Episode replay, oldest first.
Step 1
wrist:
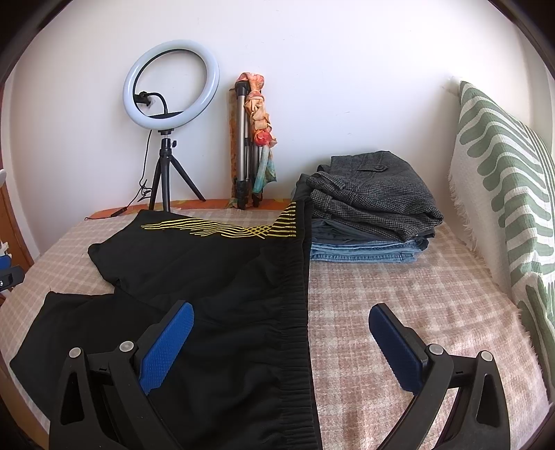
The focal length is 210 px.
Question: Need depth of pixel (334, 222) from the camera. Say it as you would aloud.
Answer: twenty-nine centimetres

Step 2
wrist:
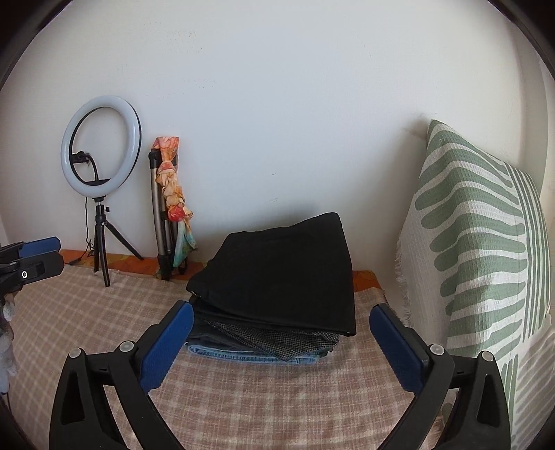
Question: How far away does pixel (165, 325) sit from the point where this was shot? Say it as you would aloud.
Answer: eight centimetres

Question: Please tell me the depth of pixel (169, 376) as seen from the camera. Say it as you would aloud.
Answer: twenty-six centimetres

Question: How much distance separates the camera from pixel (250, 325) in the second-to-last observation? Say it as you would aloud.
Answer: twenty-one centimetres

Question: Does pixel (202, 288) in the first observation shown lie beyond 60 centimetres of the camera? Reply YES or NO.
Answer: NO

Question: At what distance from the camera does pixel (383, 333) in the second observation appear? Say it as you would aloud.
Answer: nine centimetres

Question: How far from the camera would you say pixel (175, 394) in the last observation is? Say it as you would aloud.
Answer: twenty-four centimetres

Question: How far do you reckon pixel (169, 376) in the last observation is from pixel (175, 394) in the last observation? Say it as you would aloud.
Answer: four centimetres

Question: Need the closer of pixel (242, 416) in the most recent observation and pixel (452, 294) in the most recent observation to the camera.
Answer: pixel (242, 416) in the most recent observation

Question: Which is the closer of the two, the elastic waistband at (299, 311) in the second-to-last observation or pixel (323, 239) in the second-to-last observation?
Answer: the elastic waistband at (299, 311) in the second-to-last observation

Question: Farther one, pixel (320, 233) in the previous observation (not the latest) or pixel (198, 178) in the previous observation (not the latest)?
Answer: pixel (198, 178) in the previous observation (not the latest)

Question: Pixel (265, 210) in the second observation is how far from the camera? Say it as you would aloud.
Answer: forty-seven centimetres

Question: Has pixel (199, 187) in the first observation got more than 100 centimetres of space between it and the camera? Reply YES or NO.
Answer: NO

